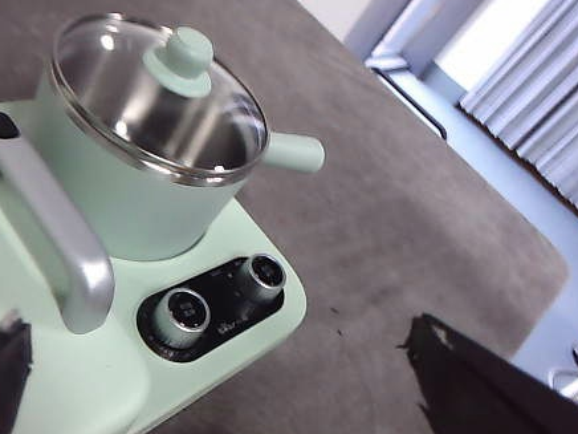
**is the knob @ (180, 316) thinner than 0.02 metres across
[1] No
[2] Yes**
[1] No

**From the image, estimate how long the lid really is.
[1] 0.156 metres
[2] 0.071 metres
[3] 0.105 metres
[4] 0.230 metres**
[1] 0.156 metres

